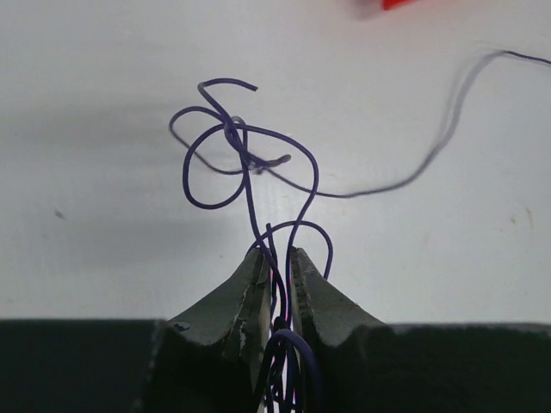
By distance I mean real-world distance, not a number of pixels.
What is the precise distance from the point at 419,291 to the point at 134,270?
0.186 meters

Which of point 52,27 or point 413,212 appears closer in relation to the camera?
point 52,27

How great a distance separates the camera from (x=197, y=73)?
212 millimetres

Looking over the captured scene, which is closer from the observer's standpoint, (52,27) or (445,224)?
(52,27)

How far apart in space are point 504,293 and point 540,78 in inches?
6.43

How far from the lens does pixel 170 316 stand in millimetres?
215

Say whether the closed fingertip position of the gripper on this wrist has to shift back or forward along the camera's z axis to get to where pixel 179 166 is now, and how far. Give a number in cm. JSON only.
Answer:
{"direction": "forward", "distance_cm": 6.3}

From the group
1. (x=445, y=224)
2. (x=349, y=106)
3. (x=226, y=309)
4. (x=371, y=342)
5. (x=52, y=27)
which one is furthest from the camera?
(x=445, y=224)

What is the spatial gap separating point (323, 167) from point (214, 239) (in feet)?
0.261

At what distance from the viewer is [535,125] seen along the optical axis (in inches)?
10.74

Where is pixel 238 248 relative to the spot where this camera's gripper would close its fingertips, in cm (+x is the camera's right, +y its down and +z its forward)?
(-2.4, 0.5, 7.4)

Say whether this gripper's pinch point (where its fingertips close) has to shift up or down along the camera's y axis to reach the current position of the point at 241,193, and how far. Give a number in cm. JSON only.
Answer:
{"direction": "up", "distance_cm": 2.8}

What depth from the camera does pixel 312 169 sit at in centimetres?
23.2

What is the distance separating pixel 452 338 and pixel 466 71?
10.74 inches

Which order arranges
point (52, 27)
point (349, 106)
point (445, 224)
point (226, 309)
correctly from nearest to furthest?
point (226, 309), point (52, 27), point (349, 106), point (445, 224)

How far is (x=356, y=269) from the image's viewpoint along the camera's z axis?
0.243 m

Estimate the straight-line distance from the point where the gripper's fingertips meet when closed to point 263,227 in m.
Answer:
0.078

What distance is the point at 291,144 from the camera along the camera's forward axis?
227 millimetres

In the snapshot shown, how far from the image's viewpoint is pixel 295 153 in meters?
0.228

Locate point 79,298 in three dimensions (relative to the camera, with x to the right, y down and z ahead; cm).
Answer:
(-10.6, 5.0, 20.3)

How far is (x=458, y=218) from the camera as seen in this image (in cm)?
26.1

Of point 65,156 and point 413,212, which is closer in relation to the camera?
point 65,156

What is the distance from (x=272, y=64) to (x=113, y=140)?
100 millimetres

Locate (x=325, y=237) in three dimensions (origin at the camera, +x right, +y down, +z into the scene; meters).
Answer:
(0.031, 0.019, 0.236)

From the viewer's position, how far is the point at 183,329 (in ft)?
0.226

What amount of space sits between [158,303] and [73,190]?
0.251 feet

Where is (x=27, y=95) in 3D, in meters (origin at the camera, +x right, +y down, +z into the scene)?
(-0.126, -0.057, 0.192)
